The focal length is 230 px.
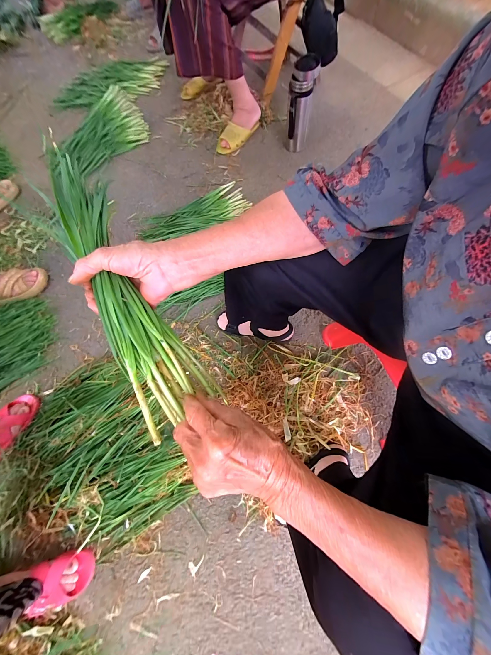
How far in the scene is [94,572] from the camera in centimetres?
56.5

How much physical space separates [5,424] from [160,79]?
151.2 cm

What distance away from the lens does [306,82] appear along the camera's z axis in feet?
2.467

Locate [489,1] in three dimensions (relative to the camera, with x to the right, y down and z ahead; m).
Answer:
(1.114, -1.488, 1.063)

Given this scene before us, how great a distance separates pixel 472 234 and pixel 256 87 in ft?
4.575

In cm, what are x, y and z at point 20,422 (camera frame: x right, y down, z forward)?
(-64.8, 27.2, 67.1)

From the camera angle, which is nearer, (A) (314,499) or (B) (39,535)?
(A) (314,499)

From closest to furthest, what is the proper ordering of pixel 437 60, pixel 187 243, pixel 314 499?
pixel 314 499 < pixel 187 243 < pixel 437 60

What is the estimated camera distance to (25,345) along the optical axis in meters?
0.729

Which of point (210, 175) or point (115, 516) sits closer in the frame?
point (115, 516)

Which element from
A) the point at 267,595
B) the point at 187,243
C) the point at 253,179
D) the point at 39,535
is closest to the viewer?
the point at 187,243

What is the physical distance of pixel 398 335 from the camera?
12.81 inches

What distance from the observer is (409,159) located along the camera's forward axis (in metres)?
0.179

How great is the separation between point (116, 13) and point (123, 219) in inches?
41.16

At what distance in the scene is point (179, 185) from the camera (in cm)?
94.0

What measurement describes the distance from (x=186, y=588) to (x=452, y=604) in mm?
648

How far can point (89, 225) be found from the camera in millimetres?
282

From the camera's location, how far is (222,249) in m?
0.257

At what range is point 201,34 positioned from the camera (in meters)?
0.668

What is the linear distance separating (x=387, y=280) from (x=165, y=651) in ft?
2.931

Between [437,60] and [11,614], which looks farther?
[437,60]

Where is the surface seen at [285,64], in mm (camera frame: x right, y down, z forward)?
(167, -1109, 982)

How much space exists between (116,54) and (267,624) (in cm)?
223.9
